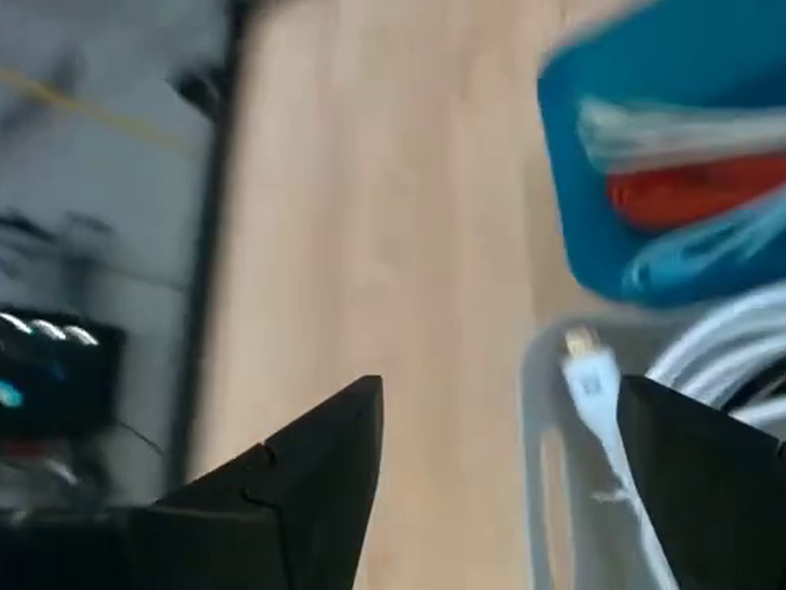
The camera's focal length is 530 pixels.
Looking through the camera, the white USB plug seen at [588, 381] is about 191 millimeters away.
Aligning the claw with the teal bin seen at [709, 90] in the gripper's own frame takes 110 millimeters to the right and 64 millimeters up.
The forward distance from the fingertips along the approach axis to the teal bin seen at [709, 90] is 168 millimeters.
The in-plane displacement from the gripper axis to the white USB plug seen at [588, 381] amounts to 39 millimeters to the right and 37 millimeters down.
